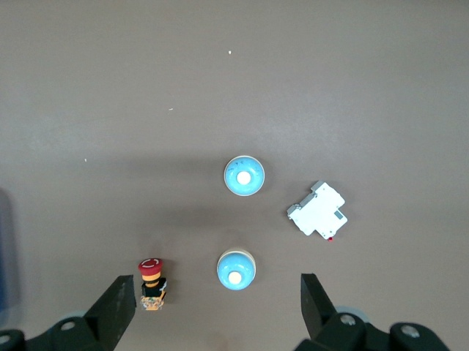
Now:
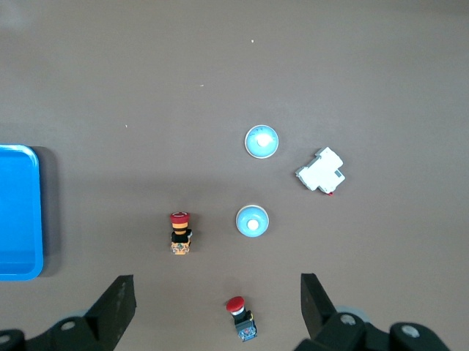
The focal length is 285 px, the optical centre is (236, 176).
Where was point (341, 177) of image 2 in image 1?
[343, 219]
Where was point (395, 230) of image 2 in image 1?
[412, 278]
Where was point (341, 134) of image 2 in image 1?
[343, 164]
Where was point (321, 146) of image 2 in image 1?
[318, 178]
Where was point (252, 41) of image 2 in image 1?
[229, 52]
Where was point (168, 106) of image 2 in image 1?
[132, 135]
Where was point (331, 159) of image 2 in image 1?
[330, 197]
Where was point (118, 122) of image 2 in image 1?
[76, 156]
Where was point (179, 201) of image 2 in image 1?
[150, 246]
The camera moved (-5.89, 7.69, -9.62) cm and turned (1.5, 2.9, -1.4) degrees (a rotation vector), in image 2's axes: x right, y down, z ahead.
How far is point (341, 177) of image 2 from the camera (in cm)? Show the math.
In image 1: (343, 219)
Lens distortion: small
Corrected for the turn = (343, 219) rotated by (-1.5, -2.9, 1.4) degrees = (326, 228)
Shift in y = 228 − 177 = 51 px
Pixels from centre = 228 − 176 = 52 px
Depth = (focal length × move down − pixels from centre × move ahead) / shift = (285 × 7.69 − 52 × (-9.62)) / 51 = (2191.65 − (-500.24)) / 51 = 2691.89 / 51 = 52.8 cm
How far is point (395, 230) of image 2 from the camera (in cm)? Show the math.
In image 1: (412, 278)
Lens distortion: small
Corrected for the turn = (412, 278) rotated by (-1.5, -2.9, 1.4) degrees = (392, 287)
Shift in y = 287 − 230 = 57 px
Pixels from centre = 287 − 176 = 111 px
Depth = (focal length × move down − pixels from centre × move ahead) / shift = (285 × 7.69 − 111 × (-9.62)) / 57 = (2191.65 − (-1067.82)) / 57 = 3259.47 / 57 = 57.2 cm
